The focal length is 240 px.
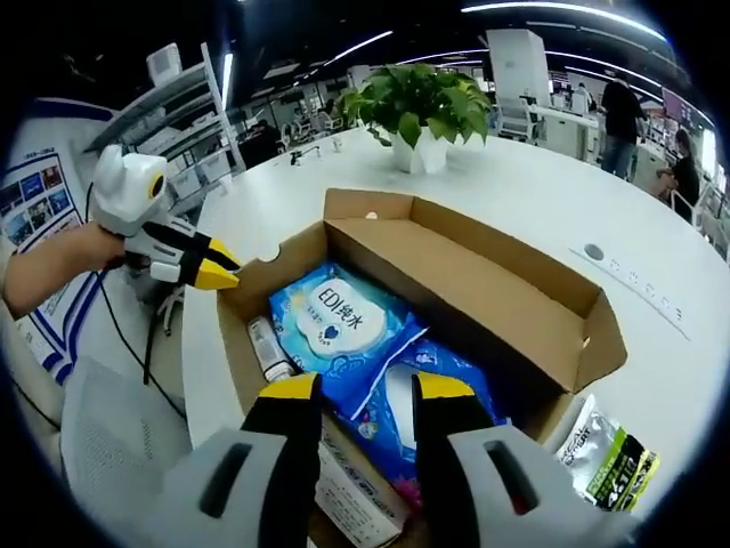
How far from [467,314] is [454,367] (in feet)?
0.130

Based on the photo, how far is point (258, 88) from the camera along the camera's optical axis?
444.1cm

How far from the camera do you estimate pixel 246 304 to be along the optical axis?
0.859ft

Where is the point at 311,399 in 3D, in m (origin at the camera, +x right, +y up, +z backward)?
(-0.021, -0.051, -0.083)

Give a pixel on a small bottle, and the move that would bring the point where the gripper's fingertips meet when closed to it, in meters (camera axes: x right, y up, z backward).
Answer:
(267, 351), offset (-0.113, -0.029, -0.097)

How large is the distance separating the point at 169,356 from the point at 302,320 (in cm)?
180.2

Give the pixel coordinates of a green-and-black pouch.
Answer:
(611, 461)

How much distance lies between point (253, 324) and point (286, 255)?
92 mm

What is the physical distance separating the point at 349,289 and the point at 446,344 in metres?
0.119

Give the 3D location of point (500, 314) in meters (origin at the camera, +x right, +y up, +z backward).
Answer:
(0.096, -0.032, -0.151)

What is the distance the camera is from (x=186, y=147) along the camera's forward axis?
2006 mm

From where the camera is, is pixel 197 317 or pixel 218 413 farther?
pixel 197 317

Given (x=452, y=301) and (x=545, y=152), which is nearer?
(x=452, y=301)

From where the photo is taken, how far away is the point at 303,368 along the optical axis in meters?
0.199

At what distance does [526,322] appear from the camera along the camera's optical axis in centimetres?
14.6

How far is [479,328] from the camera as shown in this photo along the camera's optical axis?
0.137m

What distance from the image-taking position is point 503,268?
0.254m

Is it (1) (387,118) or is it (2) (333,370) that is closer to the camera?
(2) (333,370)

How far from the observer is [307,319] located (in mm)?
245
